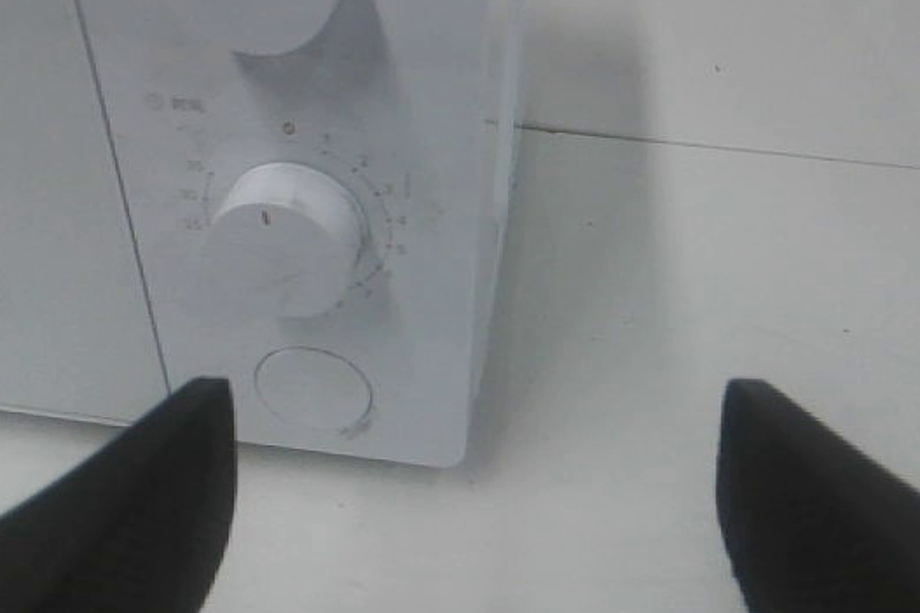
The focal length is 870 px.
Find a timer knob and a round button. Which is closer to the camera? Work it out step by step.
Timer knob: at (281, 240), depth ≈ 20.8 cm
Round button: at (315, 392), depth ≈ 26.1 cm
Comparison: 20.8 < 26.1
Closer to the camera: timer knob
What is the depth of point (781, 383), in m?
0.342
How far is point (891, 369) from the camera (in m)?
0.354
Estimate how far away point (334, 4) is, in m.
0.174
